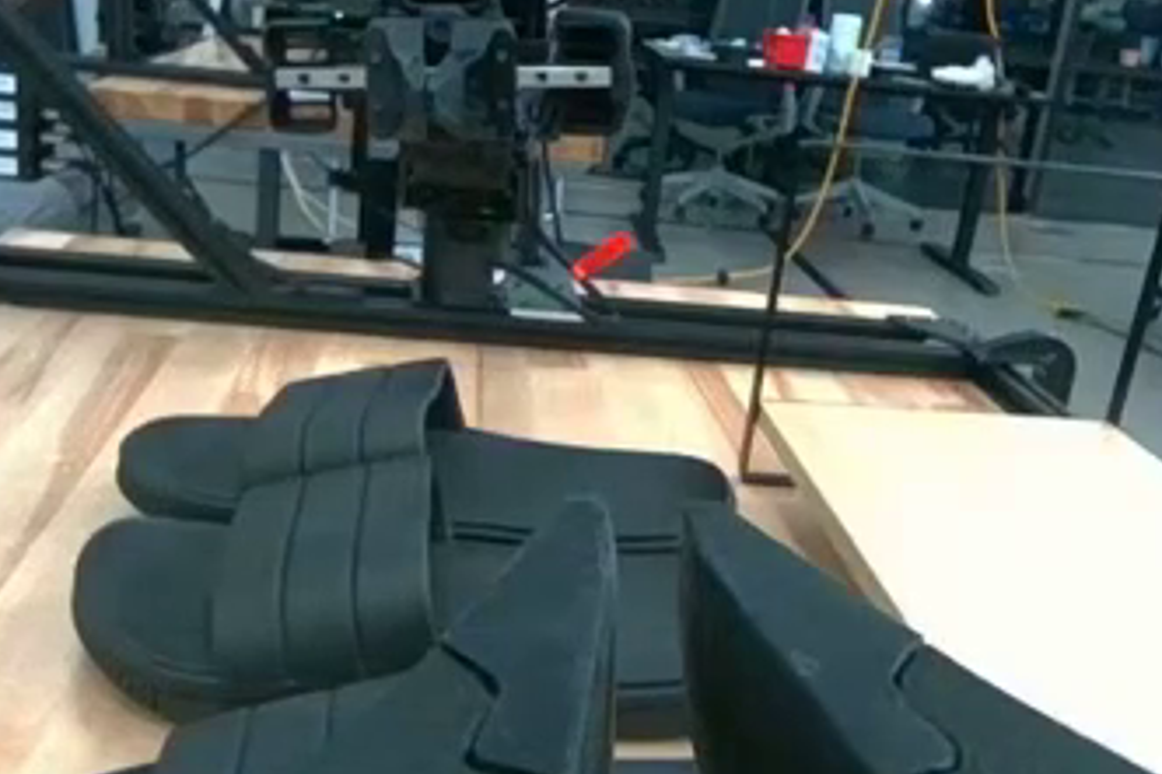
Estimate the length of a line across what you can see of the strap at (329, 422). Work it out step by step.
True size ≈ 9.7 cm
Edge pixels: (251, 438), (457, 397)
Size in pixels = √((457 - 251)² + (438 - 397)²) = 210 px
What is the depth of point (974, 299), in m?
4.475
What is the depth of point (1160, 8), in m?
4.784
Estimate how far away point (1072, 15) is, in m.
4.820
